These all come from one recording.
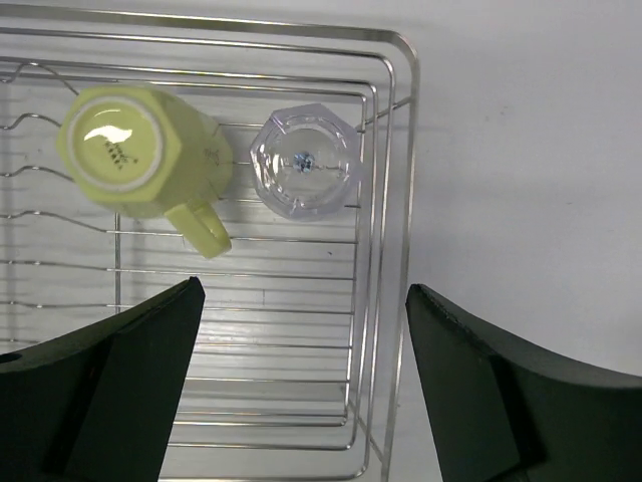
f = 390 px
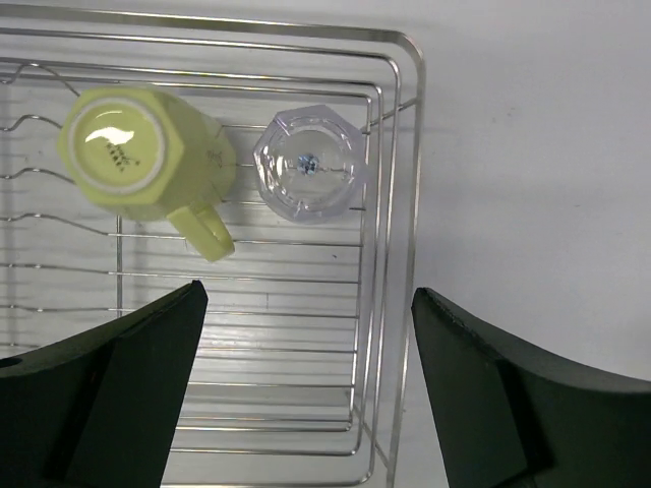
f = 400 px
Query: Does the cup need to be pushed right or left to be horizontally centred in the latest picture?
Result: right
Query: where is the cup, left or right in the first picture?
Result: left
